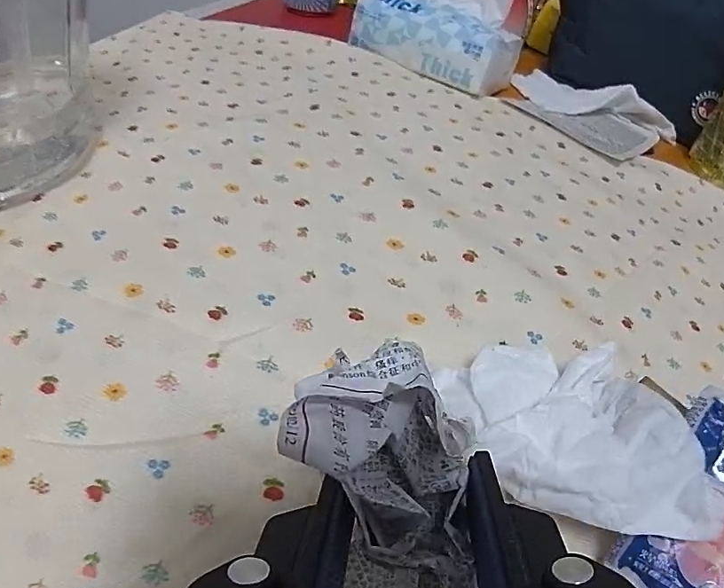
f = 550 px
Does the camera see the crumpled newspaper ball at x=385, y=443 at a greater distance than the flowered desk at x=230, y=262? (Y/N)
N

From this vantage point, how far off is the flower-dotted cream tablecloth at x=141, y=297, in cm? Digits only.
20.9

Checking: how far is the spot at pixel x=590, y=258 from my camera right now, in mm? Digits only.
297

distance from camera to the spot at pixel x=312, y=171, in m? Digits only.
0.300

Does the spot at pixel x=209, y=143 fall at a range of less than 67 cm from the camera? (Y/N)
Y

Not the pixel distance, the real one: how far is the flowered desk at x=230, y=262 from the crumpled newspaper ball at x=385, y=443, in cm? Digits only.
15.6

